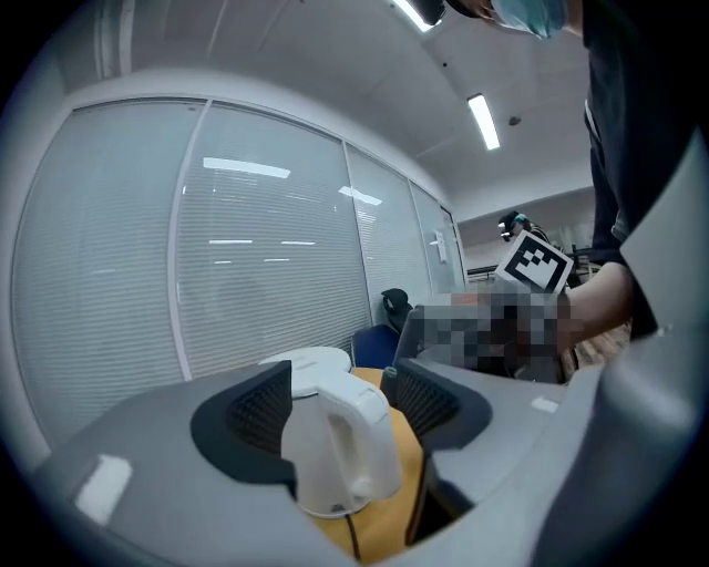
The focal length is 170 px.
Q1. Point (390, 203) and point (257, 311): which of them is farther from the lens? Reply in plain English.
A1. Of point (390, 203) and point (257, 311), the one sitting further away is point (390, 203).

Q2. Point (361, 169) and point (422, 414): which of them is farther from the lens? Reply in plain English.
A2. Of point (361, 169) and point (422, 414), the one sitting further away is point (361, 169).

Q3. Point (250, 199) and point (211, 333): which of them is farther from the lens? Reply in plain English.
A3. Of point (250, 199) and point (211, 333), the one sitting further away is point (250, 199).

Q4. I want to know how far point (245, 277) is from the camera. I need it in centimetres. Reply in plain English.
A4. From the lens, point (245, 277) is about 70.5 centimeters away.

